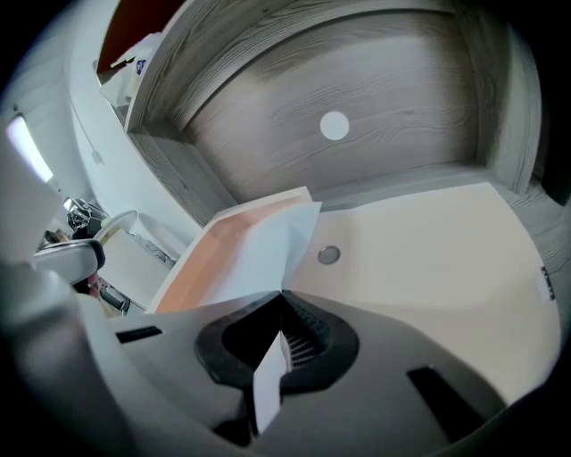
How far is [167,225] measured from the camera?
2.360 feet

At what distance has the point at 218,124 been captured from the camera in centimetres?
22.9

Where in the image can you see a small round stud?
[329,255]

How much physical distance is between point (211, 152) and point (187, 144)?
6.6 centimetres

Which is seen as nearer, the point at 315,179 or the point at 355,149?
the point at 355,149

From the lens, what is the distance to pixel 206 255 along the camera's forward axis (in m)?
0.23

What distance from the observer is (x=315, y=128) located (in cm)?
20.3

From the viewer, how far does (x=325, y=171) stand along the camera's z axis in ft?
0.84

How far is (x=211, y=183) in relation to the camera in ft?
1.05

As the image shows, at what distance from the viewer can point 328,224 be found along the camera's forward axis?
0.689ft

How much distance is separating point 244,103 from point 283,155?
12.7 cm

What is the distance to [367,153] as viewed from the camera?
0.674 feet

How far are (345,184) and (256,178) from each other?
0.666ft

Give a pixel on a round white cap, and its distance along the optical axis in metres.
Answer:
(335, 127), 0.192 metres

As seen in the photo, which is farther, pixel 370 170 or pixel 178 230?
pixel 178 230

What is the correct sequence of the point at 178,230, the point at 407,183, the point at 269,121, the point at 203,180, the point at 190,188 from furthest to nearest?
the point at 178,230 → the point at 203,180 → the point at 190,188 → the point at 269,121 → the point at 407,183

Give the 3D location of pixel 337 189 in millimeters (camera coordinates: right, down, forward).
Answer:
(111, -76, 262)

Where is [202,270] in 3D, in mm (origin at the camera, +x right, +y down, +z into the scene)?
(-150, 83, 223)

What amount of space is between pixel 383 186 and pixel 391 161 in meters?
0.06
